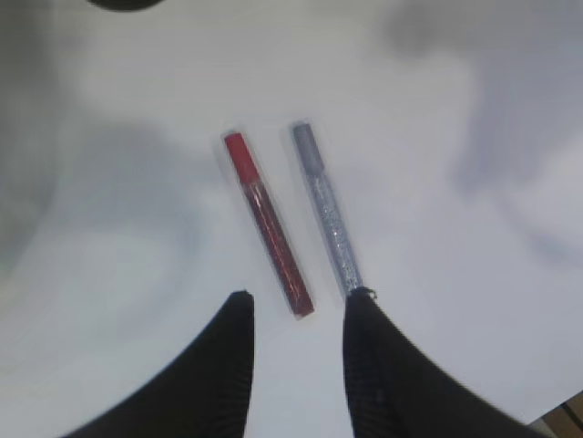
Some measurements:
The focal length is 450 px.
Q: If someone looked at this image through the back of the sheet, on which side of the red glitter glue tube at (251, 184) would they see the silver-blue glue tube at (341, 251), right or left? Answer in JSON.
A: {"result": "left"}
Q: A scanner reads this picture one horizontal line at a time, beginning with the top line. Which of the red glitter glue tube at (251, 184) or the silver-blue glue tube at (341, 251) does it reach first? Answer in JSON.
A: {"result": "the red glitter glue tube"}
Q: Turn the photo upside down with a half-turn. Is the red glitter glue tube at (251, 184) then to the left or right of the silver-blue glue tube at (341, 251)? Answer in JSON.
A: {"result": "right"}
